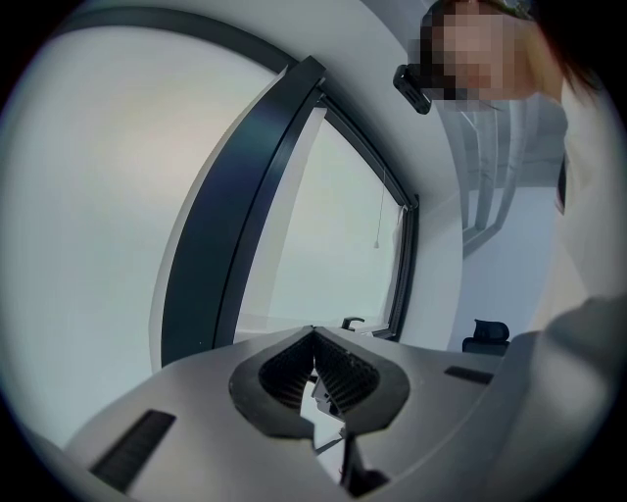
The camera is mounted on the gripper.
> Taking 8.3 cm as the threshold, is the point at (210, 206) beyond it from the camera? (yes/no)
Yes.
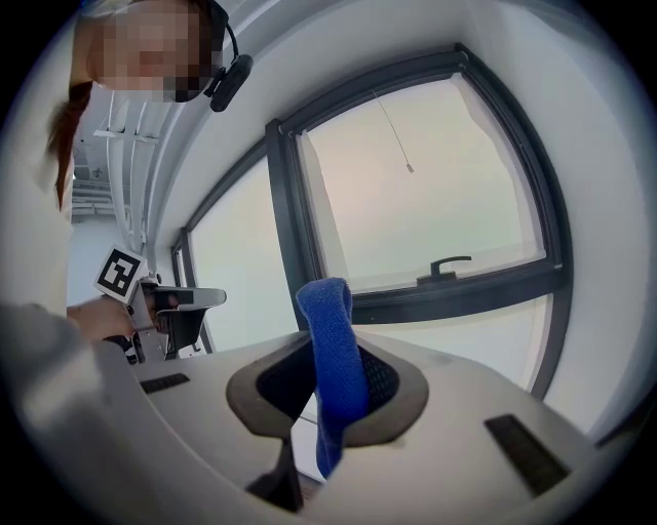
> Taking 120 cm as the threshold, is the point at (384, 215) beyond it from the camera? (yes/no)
No.
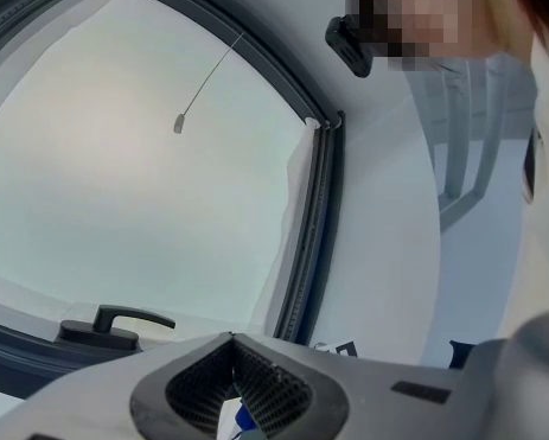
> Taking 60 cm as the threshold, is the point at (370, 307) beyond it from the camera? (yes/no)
No.
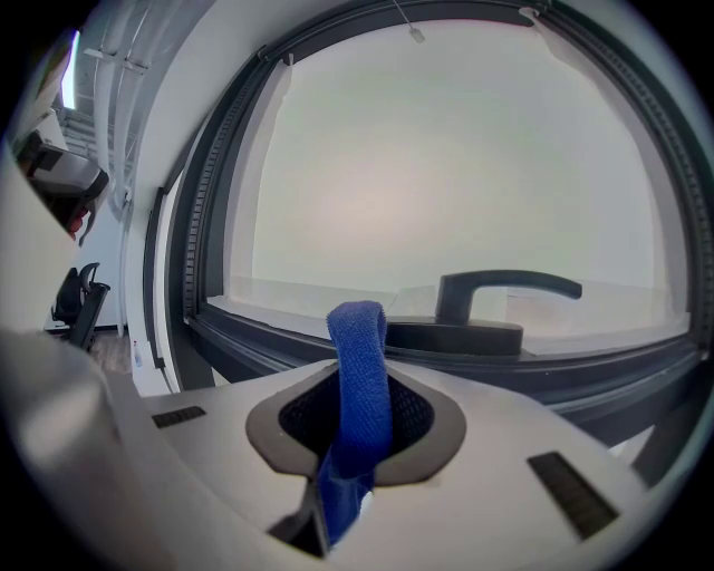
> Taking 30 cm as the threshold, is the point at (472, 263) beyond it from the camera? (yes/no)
No.
